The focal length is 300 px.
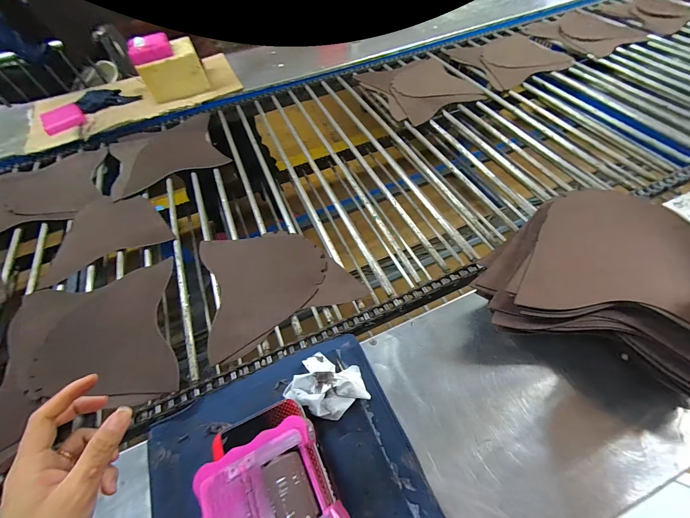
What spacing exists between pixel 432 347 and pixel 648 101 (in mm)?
933

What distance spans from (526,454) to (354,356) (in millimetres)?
243

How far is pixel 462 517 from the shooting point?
34.0cm

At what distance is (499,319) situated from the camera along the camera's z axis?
1.276 feet

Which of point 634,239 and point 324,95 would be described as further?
point 324,95

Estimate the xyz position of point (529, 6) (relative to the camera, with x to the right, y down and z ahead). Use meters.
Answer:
(0.725, -0.992, 1.182)

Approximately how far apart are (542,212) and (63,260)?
0.94 metres

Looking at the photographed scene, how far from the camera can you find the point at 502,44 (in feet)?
3.30

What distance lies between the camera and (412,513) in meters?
0.34

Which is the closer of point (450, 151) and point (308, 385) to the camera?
point (308, 385)

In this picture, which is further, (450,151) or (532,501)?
(450,151)

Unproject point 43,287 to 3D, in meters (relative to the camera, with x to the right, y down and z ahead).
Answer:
(-0.611, 0.058, 0.609)

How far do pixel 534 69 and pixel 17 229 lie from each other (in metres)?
1.44

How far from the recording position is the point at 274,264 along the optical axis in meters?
0.63

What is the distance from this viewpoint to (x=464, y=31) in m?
1.12

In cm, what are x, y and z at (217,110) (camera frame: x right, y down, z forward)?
(-39.3, -45.5, 92.4)

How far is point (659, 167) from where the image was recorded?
2.146 ft

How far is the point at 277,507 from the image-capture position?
250mm

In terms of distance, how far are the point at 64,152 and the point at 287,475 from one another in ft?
3.47

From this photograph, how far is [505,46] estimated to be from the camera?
999mm

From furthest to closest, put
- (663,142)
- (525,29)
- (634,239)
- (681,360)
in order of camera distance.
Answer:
(525,29)
(663,142)
(634,239)
(681,360)

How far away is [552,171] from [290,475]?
751 millimetres

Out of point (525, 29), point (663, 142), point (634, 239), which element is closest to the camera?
point (634, 239)
